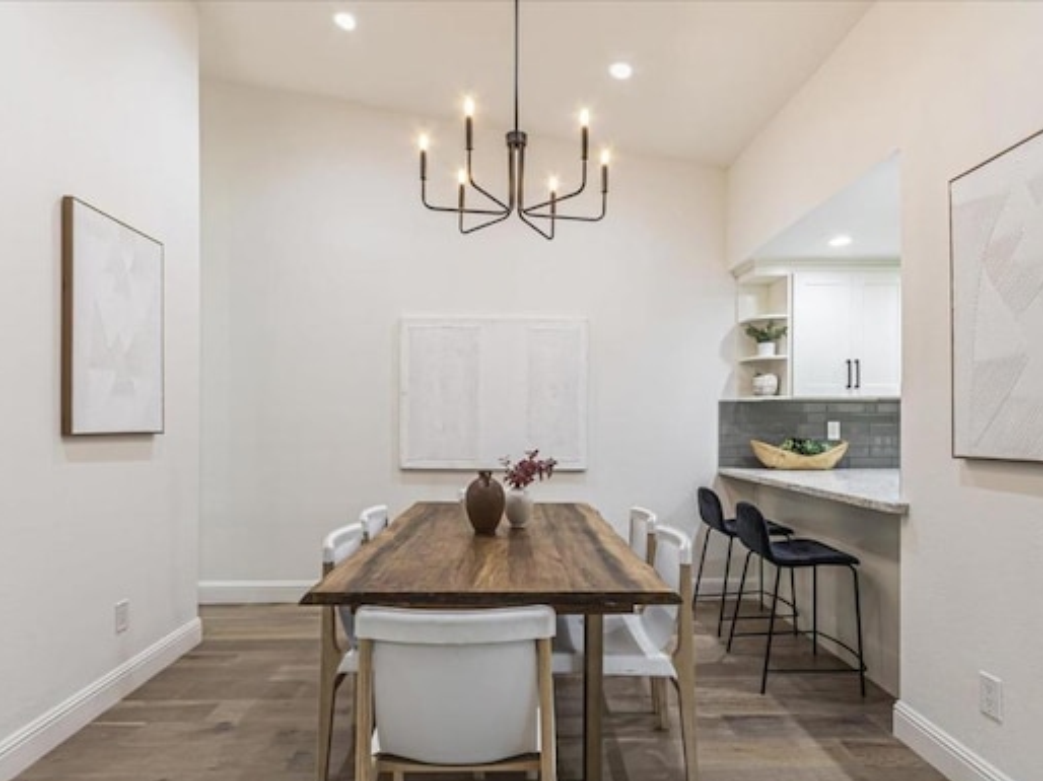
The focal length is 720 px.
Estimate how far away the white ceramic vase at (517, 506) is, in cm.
285.7
